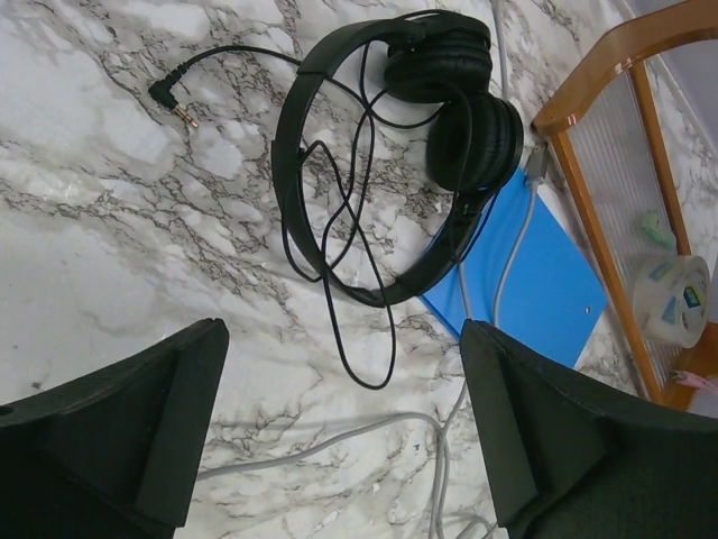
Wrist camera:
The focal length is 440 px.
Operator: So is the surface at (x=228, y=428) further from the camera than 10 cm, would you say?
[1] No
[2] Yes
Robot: [2]
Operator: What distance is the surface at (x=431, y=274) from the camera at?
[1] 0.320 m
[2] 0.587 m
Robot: [1]
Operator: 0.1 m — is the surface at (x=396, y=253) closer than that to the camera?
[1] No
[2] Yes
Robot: [1]
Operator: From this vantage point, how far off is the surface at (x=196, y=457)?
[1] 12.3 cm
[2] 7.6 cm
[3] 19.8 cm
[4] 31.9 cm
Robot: [1]
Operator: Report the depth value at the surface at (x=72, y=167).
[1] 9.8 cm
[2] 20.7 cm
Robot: [2]
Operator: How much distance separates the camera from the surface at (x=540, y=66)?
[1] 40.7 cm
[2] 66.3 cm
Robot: [1]
